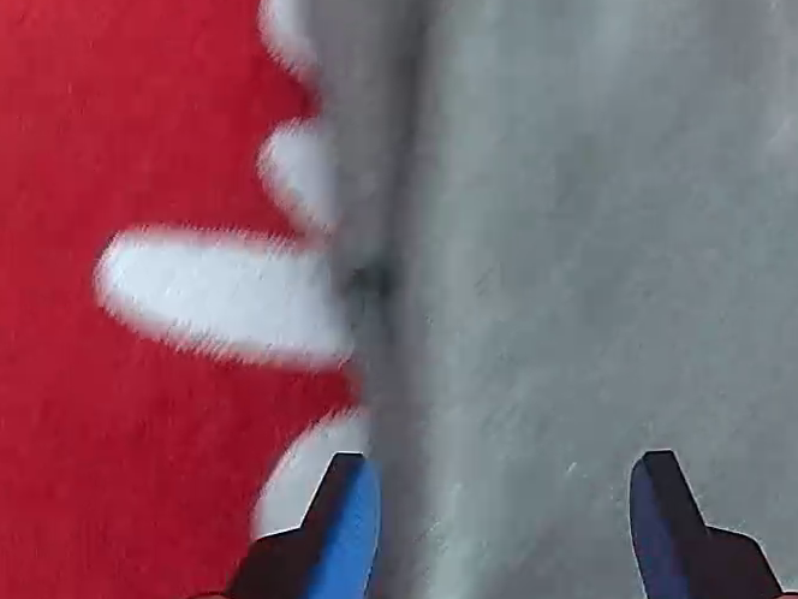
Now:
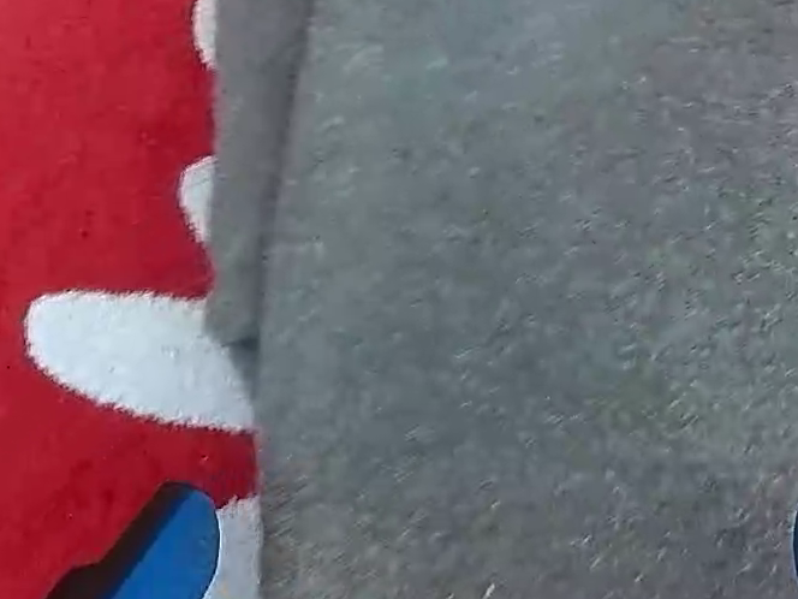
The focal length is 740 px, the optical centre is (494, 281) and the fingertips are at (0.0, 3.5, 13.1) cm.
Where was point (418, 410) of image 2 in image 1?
[519, 332]
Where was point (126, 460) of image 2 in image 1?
[211, 394]
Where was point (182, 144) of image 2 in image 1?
[262, 109]
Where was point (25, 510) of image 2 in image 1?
[91, 452]
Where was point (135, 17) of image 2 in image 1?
out of view
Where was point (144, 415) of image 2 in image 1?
[233, 348]
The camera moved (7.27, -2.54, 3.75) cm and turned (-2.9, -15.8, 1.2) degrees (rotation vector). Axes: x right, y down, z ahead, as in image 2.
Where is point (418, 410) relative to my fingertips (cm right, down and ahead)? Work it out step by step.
Match in image 1: (519, 332)
Lens distortion: small
Without the rotation = (519, 332) rotated by (2.9, 15.8, -1.2) degrees = (731, 293)
Parallax in x = 731 − 418 = 313 px
Pixels from centre = 731 − 494 = 237 px
Depth = (focal length × move right − pixels from centre × move ahead) / parallax = (740 × 7.27 − 237 × 3.75) / 313 = (5379.8 − 888.75) / 313 = 4491.05 / 313 = 14.3 cm
Right of the camera = (x − centre x) × depth / focal length = (418 − 494) × 14.3 / 740 = -1.5 cm
Down from the camera = (y − centre y) × depth / focal length = (410 − 281) × 14.3 / 740 = 2.5 cm
From the fingertips = (right, down, depth) − fingertips = (-1.5, 2.5, 14.3) − (0.0, 3.5, 13.1) = (-1.5, -1.0, 1.2) cm
Between the fingers? maybe
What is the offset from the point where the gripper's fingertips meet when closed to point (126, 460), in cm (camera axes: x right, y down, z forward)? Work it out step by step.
Match in image 1: (211, 394)
Lens distortion: too large to triangulate
Depth ≈ 16.7 cm
Right of the camera ≈ -9.3 cm
Down from the camera ≈ 4.5 cm
From the fingertips = (right, down, depth) − fingertips = (-9.3, 4.5, 16.7) − (0.0, 3.5, 13.1) = (-9.3, 1.0, 3.6) cm
Between the fingers? no
